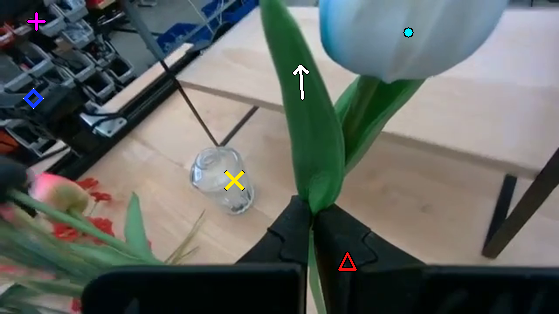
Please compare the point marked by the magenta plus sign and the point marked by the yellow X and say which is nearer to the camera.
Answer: The point marked by the yellow X
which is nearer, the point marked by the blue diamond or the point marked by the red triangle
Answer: The point marked by the red triangle
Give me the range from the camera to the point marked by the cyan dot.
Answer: 65 mm
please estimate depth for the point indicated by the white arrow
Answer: 80 mm
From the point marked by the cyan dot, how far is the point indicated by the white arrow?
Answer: 29 mm
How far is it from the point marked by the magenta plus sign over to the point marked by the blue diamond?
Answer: 1661 mm
